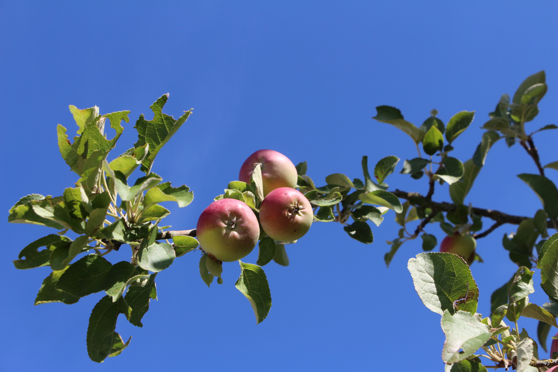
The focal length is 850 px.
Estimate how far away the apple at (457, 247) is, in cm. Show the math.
Opposite edges: (441, 243), (474, 258)
Physical size ≈ 5.3 cm
Apparent size = √((474 - 441)² + (258 - 243)²) = 36 px
Depth = focal length × physical size / apparent size = 850 × 5.3 / 36 = 125.1 cm
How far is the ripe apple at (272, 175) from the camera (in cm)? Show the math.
Opposite edges: (239, 175), (297, 175)
Physical size ≈ 6.2 cm
Apparent size = 297 - 239 = 58 px
Depth = focal length × physical size / apparent size = 850 × 6.2 / 58 = 90.9 cm
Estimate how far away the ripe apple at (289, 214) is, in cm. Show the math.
Opposite edges: (286, 187), (286, 241)
Physical size ≈ 5.4 cm
Apparent size = 241 - 187 = 54 px
Depth = focal length × physical size / apparent size = 850 × 5.4 / 54 = 85.0 cm
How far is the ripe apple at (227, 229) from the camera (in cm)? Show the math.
Opposite edges: (227, 198), (227, 262)
Physical size ≈ 6.0 cm
Apparent size = 262 - 198 = 64 px
Depth = focal length × physical size / apparent size = 850 × 6.0 / 64 = 79.7 cm
